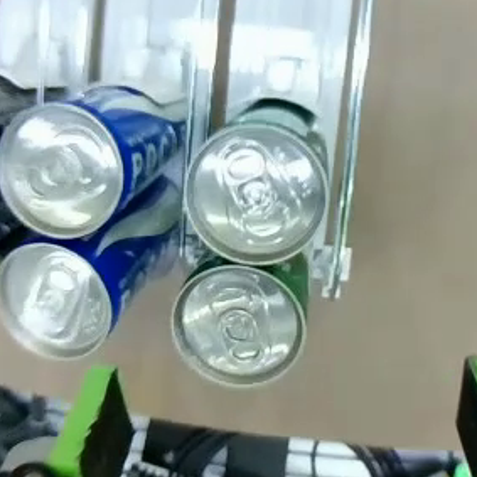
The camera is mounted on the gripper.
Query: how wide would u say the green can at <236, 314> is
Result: 5 cm.
